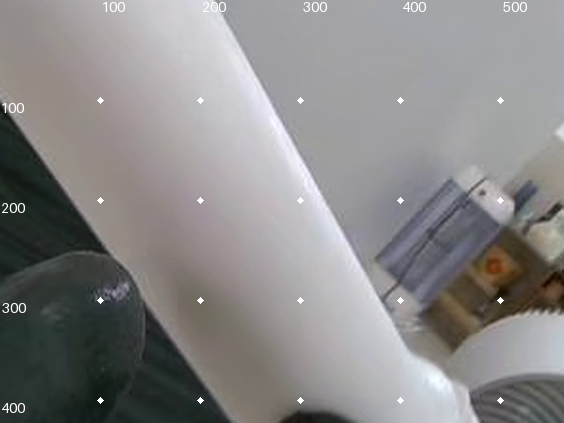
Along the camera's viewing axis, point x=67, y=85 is 10.3 centimeters out.
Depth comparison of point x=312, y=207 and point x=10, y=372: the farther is point x=312, y=207.
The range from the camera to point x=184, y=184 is 10.9 centimeters.
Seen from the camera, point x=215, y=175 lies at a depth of 10.9 centimeters.
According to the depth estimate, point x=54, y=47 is 10.2 centimeters from the camera.
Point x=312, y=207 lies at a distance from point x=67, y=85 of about 3.9 centimeters.
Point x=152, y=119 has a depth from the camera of 10.7 centimeters.
